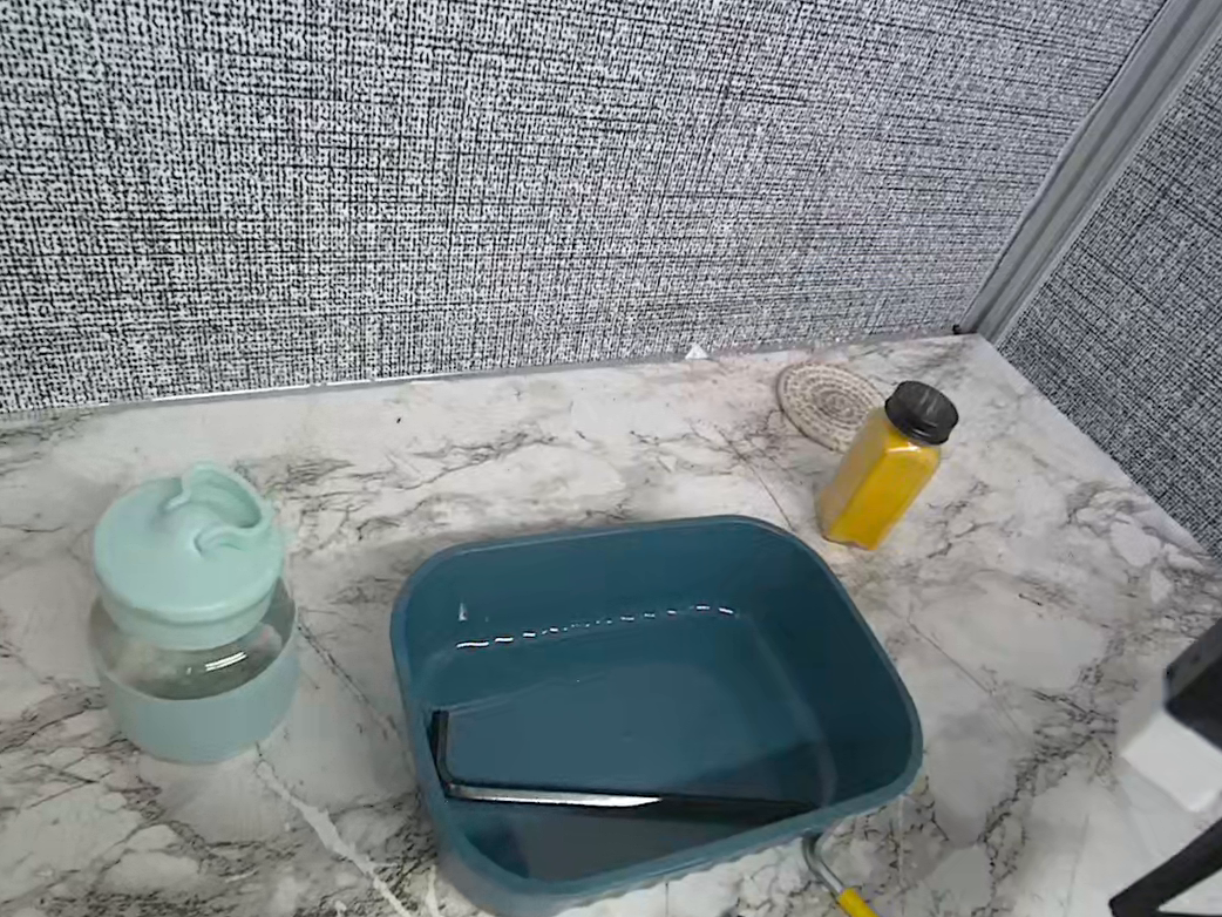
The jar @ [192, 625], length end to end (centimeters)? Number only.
11.6
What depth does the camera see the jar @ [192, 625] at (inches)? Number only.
11.2
